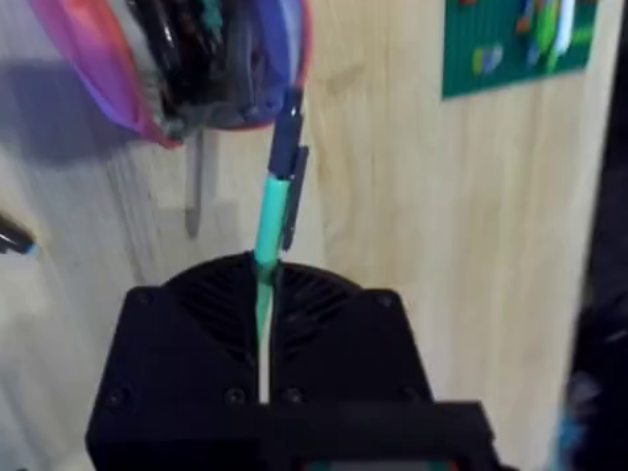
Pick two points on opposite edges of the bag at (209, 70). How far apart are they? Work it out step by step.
Physical span ~ 9.6 cm
Endpoints: (77, 70), (306, 70)
Apparent span = 306 - 77 = 229 px
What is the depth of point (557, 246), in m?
0.49
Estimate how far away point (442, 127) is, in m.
0.37
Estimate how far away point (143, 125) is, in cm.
19.8
